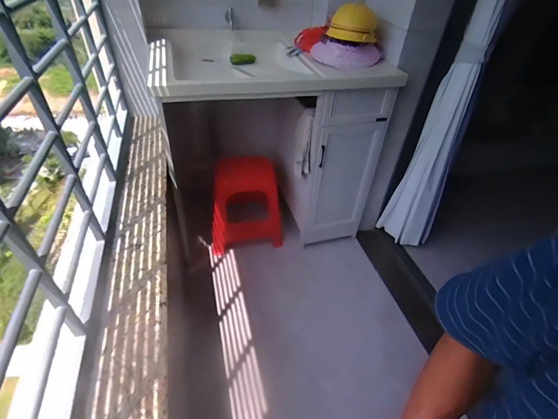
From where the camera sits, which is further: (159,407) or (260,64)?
(260,64)

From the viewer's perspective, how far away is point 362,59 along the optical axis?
4.267ft

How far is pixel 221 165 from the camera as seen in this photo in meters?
1.556

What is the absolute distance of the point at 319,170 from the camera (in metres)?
1.508

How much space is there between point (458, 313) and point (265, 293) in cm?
145.7

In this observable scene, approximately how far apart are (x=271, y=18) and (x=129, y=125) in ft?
2.902

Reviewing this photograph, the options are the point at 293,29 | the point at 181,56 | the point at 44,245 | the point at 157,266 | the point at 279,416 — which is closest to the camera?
the point at 44,245

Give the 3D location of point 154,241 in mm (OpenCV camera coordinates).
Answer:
(-383, 98, 979)

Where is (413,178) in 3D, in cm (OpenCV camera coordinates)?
(72.8, -16.6, 171.3)

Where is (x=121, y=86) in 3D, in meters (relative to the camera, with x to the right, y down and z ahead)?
(-0.711, -0.554, 1.430)

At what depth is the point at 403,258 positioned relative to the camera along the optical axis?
172.3 centimetres

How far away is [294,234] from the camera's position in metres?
1.773

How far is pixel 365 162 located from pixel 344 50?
1.665 ft

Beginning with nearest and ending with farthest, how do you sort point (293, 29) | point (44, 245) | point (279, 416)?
point (44, 245) → point (279, 416) → point (293, 29)

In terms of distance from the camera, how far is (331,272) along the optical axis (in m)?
1.725

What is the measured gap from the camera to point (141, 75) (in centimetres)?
145.3

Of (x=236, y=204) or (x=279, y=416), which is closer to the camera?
(x=279, y=416)

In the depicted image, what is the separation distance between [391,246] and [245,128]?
104.9 centimetres

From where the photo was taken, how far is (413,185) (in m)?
1.723

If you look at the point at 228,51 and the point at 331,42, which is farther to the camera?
the point at 228,51

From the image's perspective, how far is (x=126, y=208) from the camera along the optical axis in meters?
1.087

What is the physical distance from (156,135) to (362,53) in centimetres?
95.6

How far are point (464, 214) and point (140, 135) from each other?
73.30 inches
